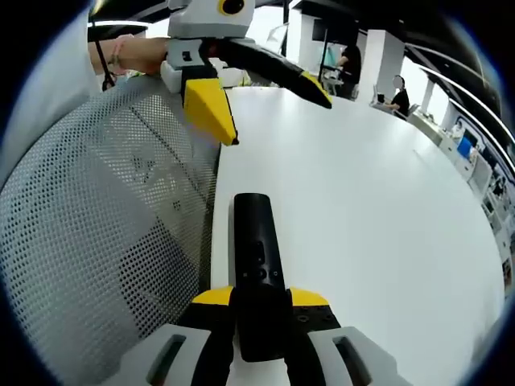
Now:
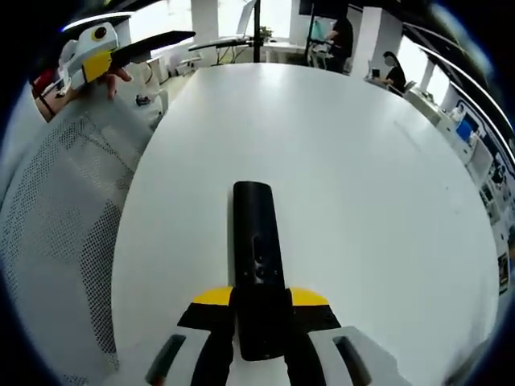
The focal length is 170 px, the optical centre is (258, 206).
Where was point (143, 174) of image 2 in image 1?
[229, 182]
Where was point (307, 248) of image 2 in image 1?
[390, 247]
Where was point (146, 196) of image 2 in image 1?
hidden
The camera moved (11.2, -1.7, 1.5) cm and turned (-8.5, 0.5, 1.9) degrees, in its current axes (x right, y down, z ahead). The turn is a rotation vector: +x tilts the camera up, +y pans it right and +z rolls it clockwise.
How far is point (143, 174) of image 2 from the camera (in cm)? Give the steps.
In image 1: (229, 182)
Lens distortion: too large to triangulate
Estimated depth ~ 18.4 cm
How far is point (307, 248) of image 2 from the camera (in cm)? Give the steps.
In image 1: (390, 247)
Lens distortion: too large to triangulate
Estimated depth ~ 14.3 cm
